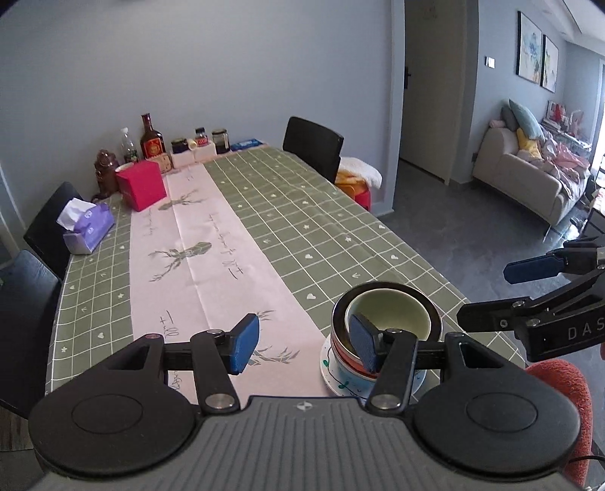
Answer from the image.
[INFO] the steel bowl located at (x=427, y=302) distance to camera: 0.3 m
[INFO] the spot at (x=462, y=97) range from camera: 1.9 m
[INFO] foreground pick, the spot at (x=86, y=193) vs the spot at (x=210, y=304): the spot at (x=210, y=304)
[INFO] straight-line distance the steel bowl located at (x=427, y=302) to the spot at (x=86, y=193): 1.3 m
